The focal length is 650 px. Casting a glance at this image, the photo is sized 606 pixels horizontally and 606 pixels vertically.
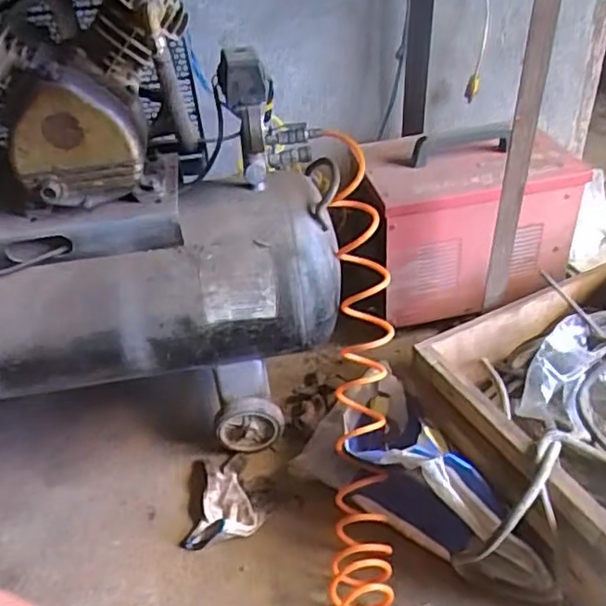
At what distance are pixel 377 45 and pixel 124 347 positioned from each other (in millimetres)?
823

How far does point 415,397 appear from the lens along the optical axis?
41.69 inches

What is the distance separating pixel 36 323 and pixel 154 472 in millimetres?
339

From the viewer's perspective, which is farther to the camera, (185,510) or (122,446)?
(122,446)

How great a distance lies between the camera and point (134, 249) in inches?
36.33

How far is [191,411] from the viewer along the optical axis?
1233 millimetres

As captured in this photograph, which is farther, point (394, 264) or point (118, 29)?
point (394, 264)

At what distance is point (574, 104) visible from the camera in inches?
60.59

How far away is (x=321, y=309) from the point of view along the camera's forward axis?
97.8 centimetres

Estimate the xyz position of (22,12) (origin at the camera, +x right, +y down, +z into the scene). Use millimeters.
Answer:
(-422, -438, 979)

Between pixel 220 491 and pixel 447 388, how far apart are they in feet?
1.31

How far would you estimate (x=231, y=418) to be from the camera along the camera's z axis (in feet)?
3.48

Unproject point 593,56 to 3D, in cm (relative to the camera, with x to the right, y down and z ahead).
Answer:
(68.4, -58.1, 151.2)

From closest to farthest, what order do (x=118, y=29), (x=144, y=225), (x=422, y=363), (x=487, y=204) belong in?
(x=118, y=29) < (x=144, y=225) < (x=422, y=363) < (x=487, y=204)

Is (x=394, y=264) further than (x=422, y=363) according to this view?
Yes

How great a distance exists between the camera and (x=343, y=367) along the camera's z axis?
1.25 meters

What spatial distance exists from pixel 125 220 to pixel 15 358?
0.841 ft

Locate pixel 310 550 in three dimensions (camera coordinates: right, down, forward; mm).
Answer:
(12, 375, 978)

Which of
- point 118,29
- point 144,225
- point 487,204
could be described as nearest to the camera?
point 118,29

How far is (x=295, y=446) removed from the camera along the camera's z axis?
1.10 meters

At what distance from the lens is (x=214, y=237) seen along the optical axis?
0.93 meters

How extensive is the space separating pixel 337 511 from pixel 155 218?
1.691ft

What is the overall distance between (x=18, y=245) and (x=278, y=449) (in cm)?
53.1
